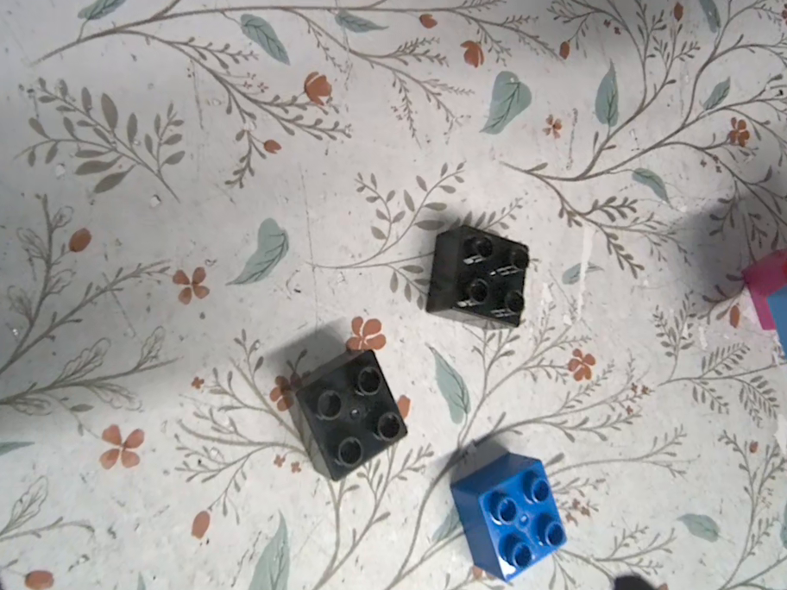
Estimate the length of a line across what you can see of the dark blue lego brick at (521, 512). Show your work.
True size ≈ 3.6 cm
Opposite edges: (464, 532), (554, 501)
Size in pixels = √((554 - 464)² + (532 - 501)²) = 95 px
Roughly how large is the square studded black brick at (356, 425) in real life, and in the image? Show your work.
True size ≈ 3.3 cm
Opposite edges: (327, 365), (372, 458)
Size in pixels = √((372 - 327)² + (458 - 365)²) = 103 px
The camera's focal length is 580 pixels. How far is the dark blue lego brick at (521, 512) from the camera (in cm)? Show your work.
Depth = focal length · true size / size in pixels = 580 · 3.6 / 95 = 22.0 cm
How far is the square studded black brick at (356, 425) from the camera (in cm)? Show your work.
Depth = focal length · true size / size in pixels = 580 · 3.3 / 103 = 18.6 cm
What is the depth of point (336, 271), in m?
0.222
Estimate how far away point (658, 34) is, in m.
0.299
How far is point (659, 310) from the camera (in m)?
0.276
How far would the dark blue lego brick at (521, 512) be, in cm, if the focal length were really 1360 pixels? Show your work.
Depth = focal length · true size / size in pixels = 1360 · 3.6 / 95 = 51.5 cm
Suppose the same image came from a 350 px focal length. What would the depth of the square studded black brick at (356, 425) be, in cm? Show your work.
Depth = focal length · true size / size in pixels = 350 · 3.3 / 103 = 11.2 cm
